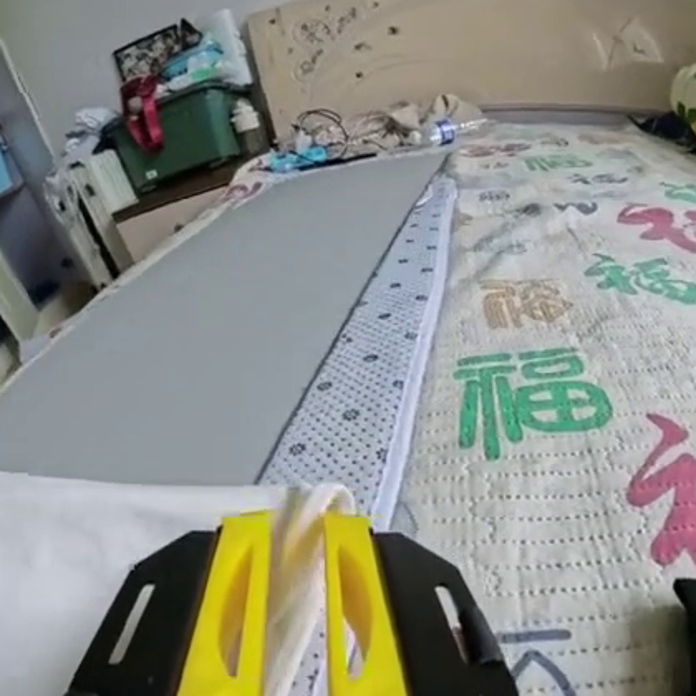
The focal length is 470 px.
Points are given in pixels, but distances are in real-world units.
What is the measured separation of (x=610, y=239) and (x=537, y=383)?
0.985 ft

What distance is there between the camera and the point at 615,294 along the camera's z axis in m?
0.37

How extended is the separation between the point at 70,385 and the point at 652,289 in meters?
0.54

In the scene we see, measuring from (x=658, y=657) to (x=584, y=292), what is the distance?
1.019ft

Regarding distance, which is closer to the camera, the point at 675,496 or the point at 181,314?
the point at 675,496

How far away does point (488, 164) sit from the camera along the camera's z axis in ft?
3.19

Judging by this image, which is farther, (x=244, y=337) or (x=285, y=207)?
(x=285, y=207)

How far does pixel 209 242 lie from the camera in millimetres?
826

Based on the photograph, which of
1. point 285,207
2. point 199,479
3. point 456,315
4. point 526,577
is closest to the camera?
point 526,577

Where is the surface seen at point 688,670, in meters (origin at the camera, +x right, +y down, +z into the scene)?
(0.134, 0.102, 0.120)

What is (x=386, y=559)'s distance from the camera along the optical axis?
93 mm

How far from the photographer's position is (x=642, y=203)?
2.025ft

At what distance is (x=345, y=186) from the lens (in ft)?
3.16

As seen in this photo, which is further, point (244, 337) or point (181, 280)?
point (181, 280)

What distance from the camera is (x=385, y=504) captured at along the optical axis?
0.22 metres

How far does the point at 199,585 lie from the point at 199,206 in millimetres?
1706

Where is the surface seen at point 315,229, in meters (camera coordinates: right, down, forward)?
(-0.043, -0.173, 0.692)

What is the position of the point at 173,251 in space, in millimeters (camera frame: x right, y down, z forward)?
(-321, -199, 875)

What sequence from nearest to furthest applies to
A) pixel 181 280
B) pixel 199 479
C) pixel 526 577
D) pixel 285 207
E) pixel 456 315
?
pixel 526 577 < pixel 199 479 < pixel 456 315 < pixel 181 280 < pixel 285 207

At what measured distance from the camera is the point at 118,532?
7.52 inches

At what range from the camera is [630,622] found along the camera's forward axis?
0.14m

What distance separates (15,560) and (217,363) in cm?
21.7

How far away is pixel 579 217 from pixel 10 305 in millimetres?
2294
